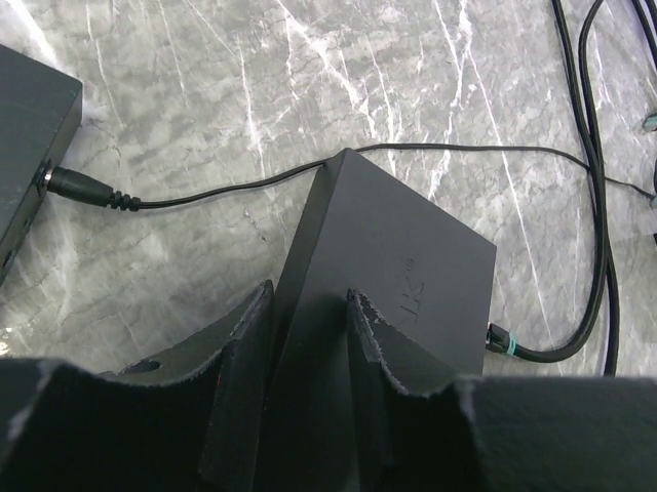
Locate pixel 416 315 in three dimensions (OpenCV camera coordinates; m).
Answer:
(0.038, 0.028, 0.172)

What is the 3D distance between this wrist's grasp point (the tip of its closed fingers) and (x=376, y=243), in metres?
0.037

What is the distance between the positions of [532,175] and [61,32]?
28.7cm

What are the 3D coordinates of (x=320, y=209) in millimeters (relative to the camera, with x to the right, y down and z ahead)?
(-3, -16, 163)

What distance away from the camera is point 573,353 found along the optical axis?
260 mm

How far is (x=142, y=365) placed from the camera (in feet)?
0.253

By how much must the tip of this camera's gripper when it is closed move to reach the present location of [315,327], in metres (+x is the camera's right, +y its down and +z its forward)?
(0.002, 0.011, -0.005)

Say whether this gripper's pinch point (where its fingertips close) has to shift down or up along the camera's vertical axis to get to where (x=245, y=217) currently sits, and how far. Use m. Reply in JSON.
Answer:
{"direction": "up", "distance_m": 0.030}

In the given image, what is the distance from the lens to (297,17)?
8.03 inches

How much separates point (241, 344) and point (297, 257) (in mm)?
68

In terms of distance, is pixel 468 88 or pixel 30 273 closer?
pixel 30 273

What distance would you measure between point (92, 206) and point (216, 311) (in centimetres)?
5.6

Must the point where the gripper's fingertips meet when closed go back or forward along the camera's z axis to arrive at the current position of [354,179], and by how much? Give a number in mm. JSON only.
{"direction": "forward", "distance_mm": 19}

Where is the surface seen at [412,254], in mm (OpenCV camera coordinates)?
(37, 3, 176)

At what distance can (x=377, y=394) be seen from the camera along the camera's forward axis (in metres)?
0.067

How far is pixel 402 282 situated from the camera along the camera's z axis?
0.170m

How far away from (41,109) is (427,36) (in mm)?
230

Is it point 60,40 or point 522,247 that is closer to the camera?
point 60,40

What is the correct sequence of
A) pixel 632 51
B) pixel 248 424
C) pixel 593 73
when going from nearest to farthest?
pixel 248 424, pixel 593 73, pixel 632 51

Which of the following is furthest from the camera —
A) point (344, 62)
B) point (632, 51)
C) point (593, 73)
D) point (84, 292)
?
point (632, 51)

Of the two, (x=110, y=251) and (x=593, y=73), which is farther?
(x=593, y=73)

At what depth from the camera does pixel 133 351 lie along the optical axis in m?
0.133

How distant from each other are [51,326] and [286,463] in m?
0.086

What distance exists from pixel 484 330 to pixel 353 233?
84 millimetres

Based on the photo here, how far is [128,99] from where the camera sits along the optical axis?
0.494 ft

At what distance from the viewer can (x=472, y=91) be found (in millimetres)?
274

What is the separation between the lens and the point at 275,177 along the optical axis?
176mm
